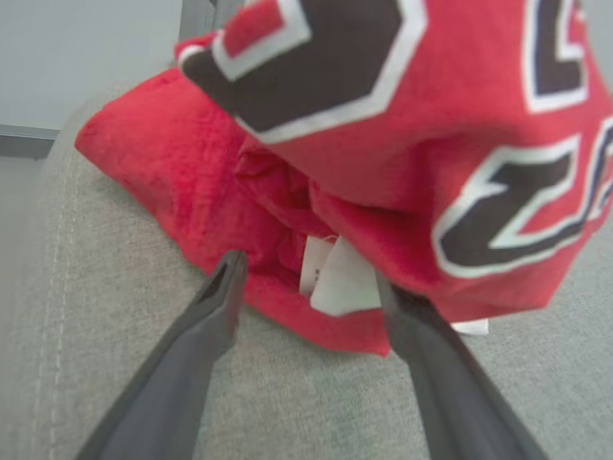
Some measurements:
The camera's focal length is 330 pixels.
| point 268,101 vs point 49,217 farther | point 49,217 |
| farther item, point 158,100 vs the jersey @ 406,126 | point 158,100 |
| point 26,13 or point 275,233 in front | point 275,233 |
